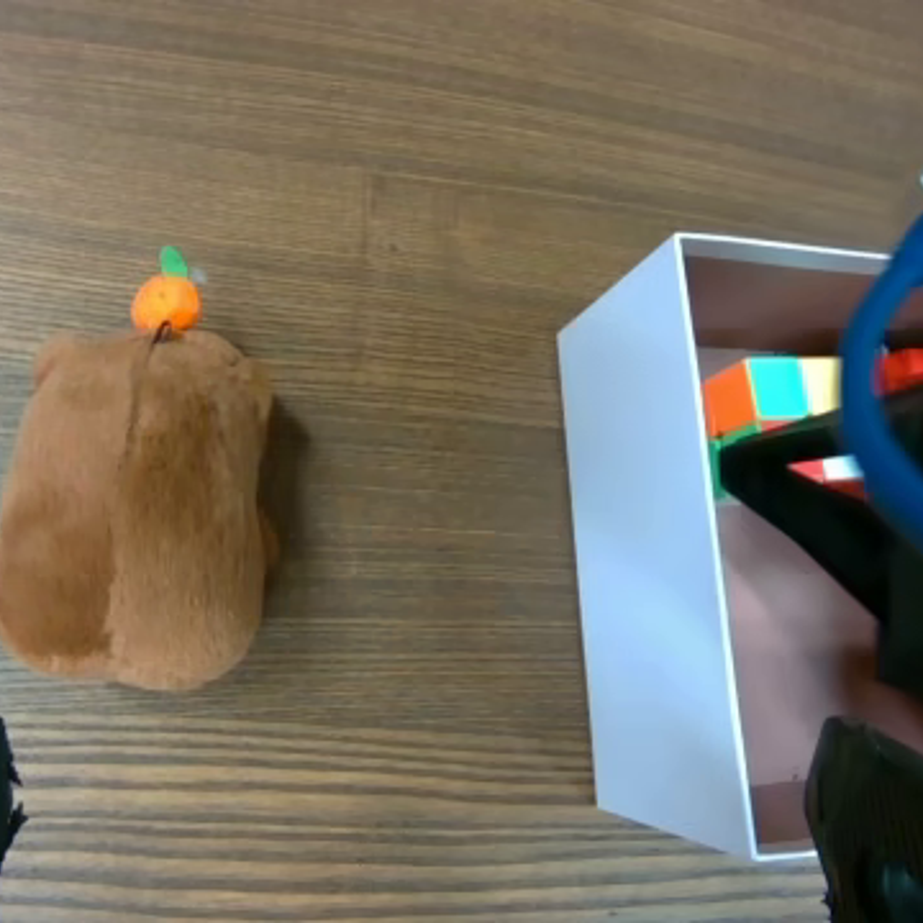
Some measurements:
Prompt: From the camera, how far is the brown plush near (132,542)?
(A) 207 mm
(B) 304 mm
Response: A

Prompt: Quick check: the brown plush near (132,542) wider than 90 mm?
(A) Yes
(B) No
Response: B

